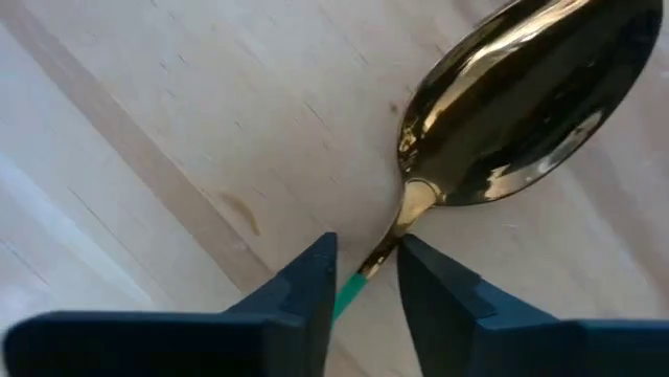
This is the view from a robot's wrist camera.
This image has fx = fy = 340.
(1) Guess how far the point at column 171, row 30 is from the lens. Measure in mm.
Solution: About 86 mm
(2) Guess how far the point at column 408, row 71 is from the lens. Measure in mm.
Solution: About 84 mm
(3) Guess how far the point at column 72, row 30 is from the lens. Measure in mm.
Solution: About 88 mm
(4) Guess how far the point at column 374, row 56 is from the lens. Measure in mm.
Solution: About 84 mm
